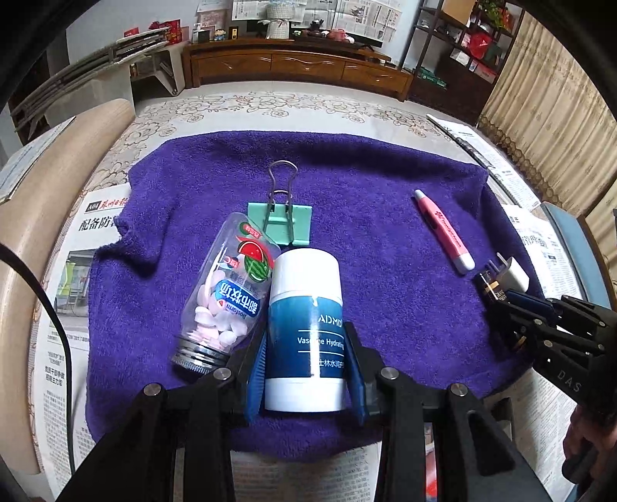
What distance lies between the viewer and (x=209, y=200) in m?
0.17

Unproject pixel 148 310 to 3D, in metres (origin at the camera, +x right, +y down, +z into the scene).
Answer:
(-0.092, 0.024, 0.116)

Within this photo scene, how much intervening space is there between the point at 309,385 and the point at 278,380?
1.2cm

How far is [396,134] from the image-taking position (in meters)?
0.28

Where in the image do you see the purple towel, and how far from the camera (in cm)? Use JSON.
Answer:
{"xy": [366, 216], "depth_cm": 17.8}

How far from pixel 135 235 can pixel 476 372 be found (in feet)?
0.78

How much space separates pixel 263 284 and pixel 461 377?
0.473ft

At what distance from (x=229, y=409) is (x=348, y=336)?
0.06 m

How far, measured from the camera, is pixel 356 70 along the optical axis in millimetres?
1331

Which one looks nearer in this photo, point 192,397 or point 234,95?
point 192,397

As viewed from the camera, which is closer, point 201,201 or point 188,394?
point 188,394

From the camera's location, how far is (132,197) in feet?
0.41

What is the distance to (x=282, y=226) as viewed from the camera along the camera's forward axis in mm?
148

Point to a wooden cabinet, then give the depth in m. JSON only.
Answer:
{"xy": [301, 70], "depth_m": 1.318}

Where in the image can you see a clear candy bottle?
[228, 294]

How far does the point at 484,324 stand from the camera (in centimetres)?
14.5

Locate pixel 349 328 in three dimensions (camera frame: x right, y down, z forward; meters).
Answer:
(0.020, 0.027, 0.102)

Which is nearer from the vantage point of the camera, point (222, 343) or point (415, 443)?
point (415, 443)

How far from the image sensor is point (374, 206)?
0.18m

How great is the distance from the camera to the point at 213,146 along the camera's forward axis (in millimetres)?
166

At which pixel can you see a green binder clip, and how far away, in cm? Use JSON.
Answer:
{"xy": [280, 224], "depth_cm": 14.7}
